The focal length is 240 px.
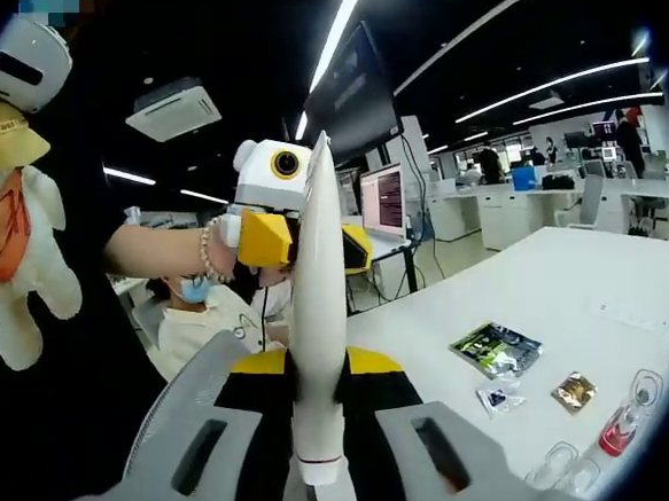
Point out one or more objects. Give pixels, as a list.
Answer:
- white table (599, 276)

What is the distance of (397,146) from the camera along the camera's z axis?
428.1 centimetres

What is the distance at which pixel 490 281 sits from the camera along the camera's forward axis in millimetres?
578

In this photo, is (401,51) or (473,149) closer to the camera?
(401,51)

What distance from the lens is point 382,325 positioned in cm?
55.7

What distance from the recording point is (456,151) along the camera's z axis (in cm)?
506.2

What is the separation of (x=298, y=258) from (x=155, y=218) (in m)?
6.250

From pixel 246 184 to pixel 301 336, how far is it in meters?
0.146

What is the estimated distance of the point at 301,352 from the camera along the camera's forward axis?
94mm

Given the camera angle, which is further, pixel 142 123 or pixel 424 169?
pixel 424 169

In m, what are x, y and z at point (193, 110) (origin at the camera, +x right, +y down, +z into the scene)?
(-1.553, -1.560, 2.035)

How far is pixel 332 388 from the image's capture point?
0.094 m

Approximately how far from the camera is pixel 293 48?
1.859m

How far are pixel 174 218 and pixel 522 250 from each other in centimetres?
617.7

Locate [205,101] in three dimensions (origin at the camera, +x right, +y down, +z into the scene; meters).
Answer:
(-1.351, -1.592, 1.961)

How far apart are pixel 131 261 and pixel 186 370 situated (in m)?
0.184

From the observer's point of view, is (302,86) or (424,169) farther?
(424,169)

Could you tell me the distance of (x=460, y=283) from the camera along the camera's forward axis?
633mm
